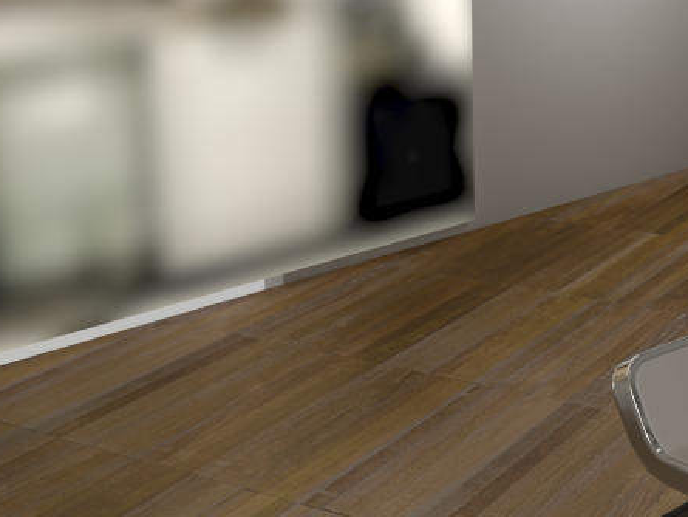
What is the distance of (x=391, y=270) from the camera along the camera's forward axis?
518 centimetres

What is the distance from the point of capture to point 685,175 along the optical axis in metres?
6.43

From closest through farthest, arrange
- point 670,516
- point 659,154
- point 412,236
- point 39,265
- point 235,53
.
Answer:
point 670,516 < point 39,265 < point 235,53 < point 412,236 < point 659,154

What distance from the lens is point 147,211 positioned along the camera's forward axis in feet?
15.1

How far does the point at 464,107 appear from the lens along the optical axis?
17.9 ft

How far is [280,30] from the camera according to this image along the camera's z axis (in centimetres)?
481

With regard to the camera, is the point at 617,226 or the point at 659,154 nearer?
the point at 617,226

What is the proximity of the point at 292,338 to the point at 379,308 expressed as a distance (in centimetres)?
38

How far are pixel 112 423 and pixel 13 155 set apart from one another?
91 cm

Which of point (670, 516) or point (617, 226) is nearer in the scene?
point (670, 516)

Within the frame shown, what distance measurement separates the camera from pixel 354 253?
5.24 m

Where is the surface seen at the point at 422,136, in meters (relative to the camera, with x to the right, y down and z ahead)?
(0.31, -0.48, 5.35)

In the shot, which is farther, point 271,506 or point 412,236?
point 412,236

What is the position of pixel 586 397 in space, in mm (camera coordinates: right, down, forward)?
(701, 400, 3934)

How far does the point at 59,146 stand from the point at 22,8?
44cm

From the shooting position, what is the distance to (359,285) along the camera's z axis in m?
5.02

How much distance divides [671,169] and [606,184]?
1.62ft

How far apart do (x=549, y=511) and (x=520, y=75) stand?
277cm

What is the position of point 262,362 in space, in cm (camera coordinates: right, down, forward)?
(-25, 32, 432)

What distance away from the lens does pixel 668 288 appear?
15.8ft

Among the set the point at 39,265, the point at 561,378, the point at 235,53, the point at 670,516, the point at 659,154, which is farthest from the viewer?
the point at 659,154

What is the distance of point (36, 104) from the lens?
4276 millimetres

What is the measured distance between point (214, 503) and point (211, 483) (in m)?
0.11
